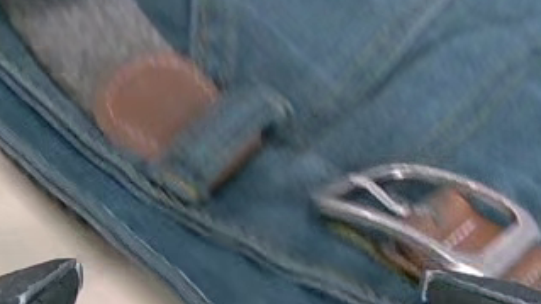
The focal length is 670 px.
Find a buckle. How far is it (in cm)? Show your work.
Location: (338, 201)
Edges: (349, 175), (524, 254)
Size in pixels = sqrt((524 - 349)^2 + (254 - 175)^2) = 192 px
Physical size: about 4.4 cm
Distance from the camera = focal length * physical size / size in pixels = 670 * 4.4 / 192 = 15.4 cm
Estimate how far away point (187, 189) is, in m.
0.152
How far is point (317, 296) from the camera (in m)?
0.147
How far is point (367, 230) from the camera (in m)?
0.153
